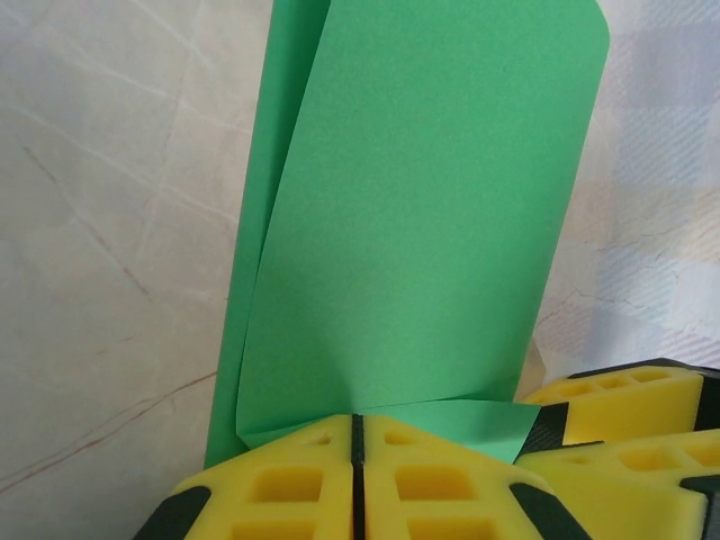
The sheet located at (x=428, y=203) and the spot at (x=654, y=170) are 0.150m apart.
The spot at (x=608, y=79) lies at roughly 0.140m from the camera.
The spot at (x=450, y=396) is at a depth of 0.114m.
